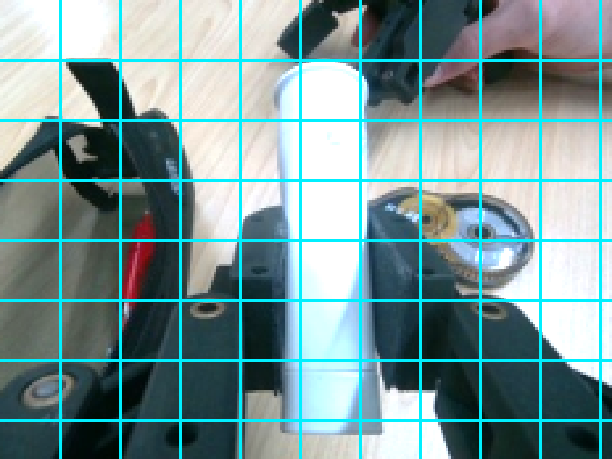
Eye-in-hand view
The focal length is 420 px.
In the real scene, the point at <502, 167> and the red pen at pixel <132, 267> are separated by twenty-one centimetres, point to point.
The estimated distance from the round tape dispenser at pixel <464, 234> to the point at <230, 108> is seventeen centimetres.
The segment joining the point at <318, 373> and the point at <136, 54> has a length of thirty-one centimetres.
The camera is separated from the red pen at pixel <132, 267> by twenty centimetres.
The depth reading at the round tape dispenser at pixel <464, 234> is twenty-one centimetres.
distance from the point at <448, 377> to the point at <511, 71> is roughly twenty-nine centimetres
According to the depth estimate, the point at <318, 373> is nine centimetres from the camera.
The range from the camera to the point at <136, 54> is thirty-one centimetres.
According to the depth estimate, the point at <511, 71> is thirty centimetres from the camera.
